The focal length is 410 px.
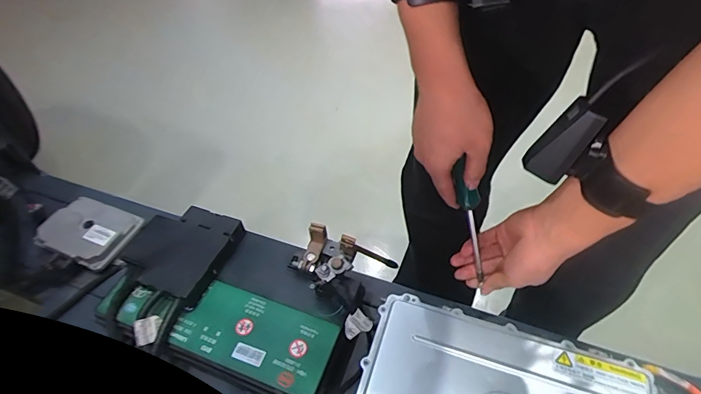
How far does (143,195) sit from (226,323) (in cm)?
94.6

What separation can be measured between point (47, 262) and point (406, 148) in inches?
44.02

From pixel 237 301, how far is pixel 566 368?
43.5cm

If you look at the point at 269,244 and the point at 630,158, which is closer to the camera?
the point at 630,158

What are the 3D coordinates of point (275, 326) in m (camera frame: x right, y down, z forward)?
(-0.103, 0.178, 0.559)

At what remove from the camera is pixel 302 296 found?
58.9 cm

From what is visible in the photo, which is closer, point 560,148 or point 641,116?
point 641,116

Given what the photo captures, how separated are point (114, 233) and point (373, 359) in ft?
1.61

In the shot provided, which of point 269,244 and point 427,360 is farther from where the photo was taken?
point 269,244

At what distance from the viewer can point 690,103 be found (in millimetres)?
257

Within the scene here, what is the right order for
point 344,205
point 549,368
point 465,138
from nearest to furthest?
point 465,138
point 549,368
point 344,205

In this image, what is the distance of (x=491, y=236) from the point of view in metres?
0.46

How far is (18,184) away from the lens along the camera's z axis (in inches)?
31.79

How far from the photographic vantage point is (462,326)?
53.1cm

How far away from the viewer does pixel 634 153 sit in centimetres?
29.3

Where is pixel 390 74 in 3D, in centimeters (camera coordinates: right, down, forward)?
(15.3, -46.4, 153.8)

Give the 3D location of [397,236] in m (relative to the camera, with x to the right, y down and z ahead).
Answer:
(0.166, 0.138, 1.430)

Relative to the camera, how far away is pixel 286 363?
20.68 inches

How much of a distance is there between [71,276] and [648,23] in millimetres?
846

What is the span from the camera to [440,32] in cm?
34.3

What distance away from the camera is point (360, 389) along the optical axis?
494mm

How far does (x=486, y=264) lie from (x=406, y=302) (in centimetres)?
13.4

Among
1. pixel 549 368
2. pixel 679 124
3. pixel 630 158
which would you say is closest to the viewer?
pixel 679 124
